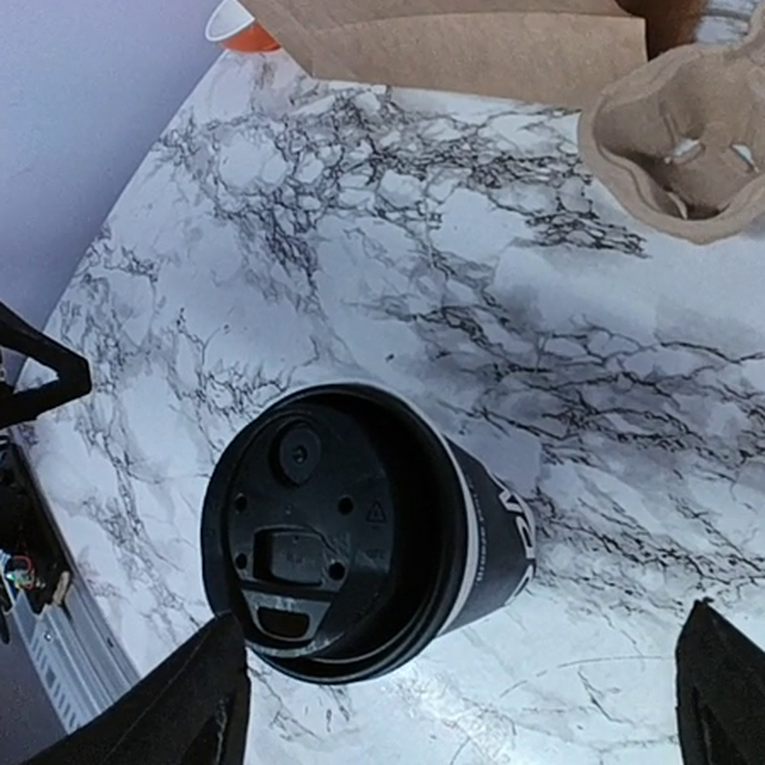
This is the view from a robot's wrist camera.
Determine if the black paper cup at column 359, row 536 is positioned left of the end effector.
Yes.
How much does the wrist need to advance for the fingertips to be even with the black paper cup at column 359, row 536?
Approx. 45 millimeters.
